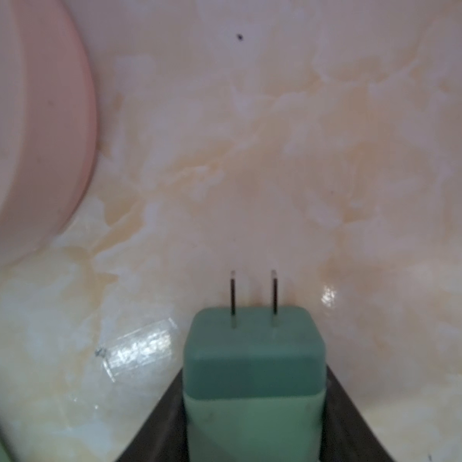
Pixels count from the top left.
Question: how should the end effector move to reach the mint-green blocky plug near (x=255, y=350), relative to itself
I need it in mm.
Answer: Move the gripper 1 mm to the right, 30 mm up and 13 mm back.

